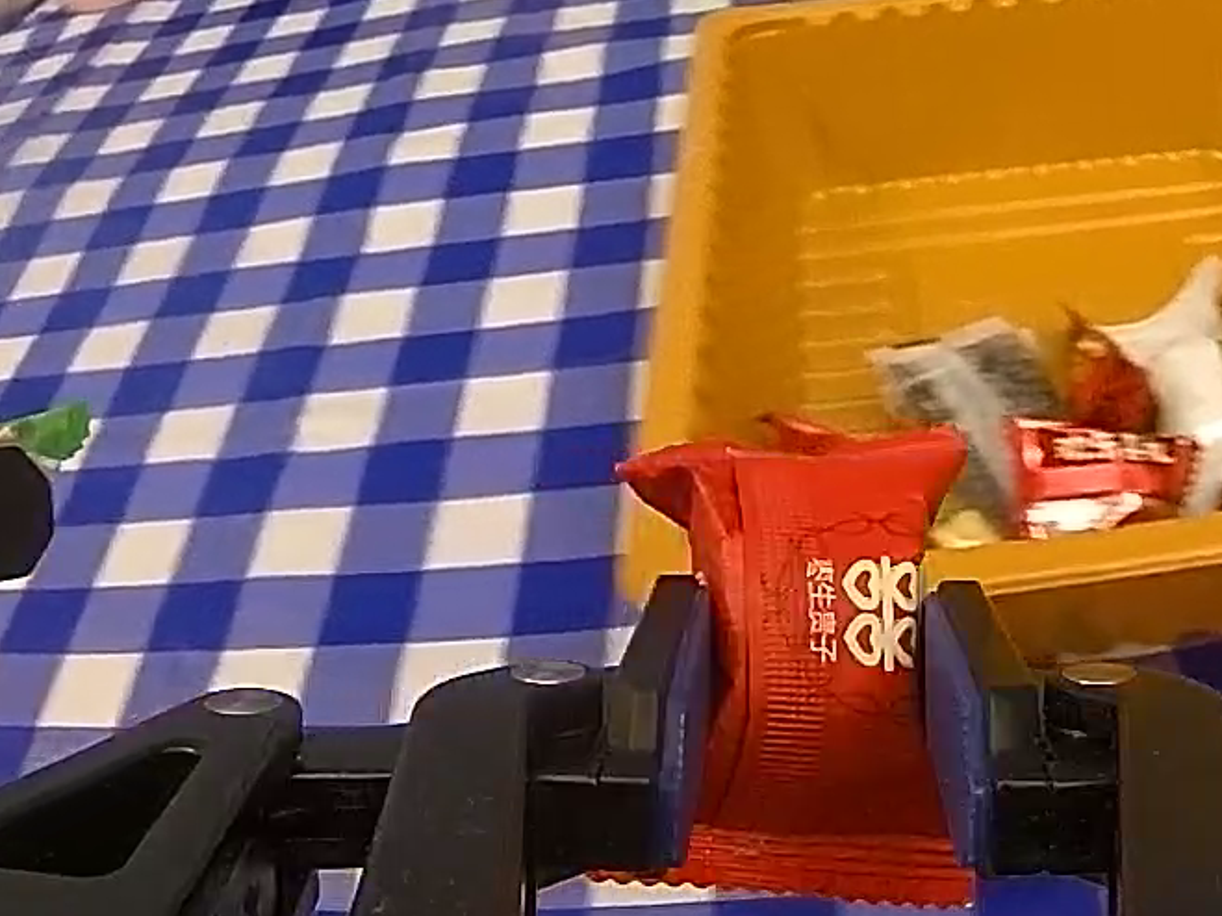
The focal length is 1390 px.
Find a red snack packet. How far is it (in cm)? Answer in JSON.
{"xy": [814, 794], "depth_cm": 13.6}
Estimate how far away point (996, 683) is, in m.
0.105
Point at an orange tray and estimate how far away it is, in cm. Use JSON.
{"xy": [928, 158], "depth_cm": 48.9}
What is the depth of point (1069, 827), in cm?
9.1
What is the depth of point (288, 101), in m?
0.611
